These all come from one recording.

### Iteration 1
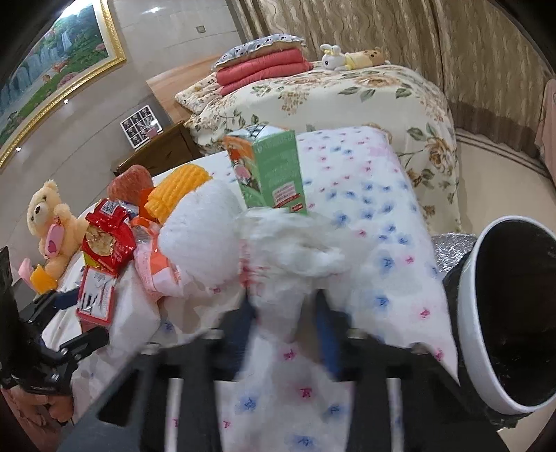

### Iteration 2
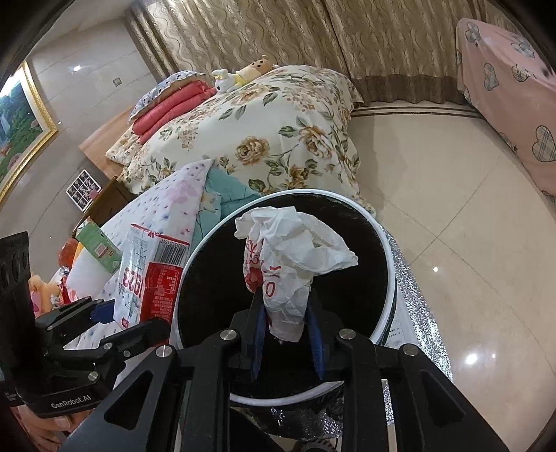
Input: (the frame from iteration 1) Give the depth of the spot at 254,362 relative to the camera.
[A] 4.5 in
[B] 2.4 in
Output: A

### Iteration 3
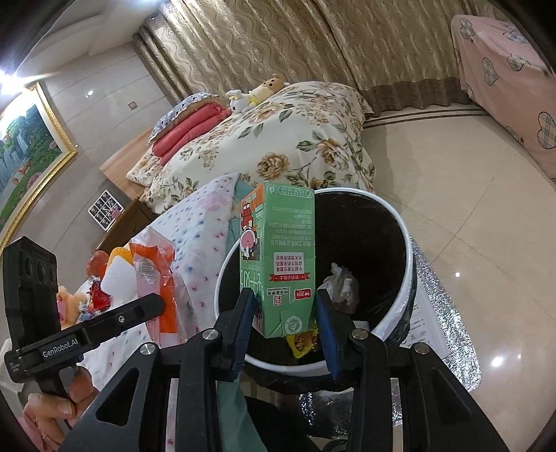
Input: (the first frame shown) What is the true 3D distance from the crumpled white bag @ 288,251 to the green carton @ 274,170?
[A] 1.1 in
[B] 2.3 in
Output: B
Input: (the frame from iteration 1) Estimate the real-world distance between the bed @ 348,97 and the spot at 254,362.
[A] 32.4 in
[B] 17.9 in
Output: A
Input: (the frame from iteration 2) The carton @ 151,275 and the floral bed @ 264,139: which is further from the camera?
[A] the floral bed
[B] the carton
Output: A
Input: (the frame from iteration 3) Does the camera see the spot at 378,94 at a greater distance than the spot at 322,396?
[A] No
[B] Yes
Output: B
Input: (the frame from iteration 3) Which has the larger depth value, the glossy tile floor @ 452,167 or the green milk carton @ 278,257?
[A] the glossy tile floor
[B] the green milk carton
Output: A
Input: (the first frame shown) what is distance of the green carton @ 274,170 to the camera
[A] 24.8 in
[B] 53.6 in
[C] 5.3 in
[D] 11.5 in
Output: C
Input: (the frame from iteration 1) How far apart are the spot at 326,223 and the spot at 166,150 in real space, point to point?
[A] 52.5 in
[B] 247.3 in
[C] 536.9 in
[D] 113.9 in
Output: A
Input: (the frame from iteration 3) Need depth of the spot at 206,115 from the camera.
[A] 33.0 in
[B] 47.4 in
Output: B
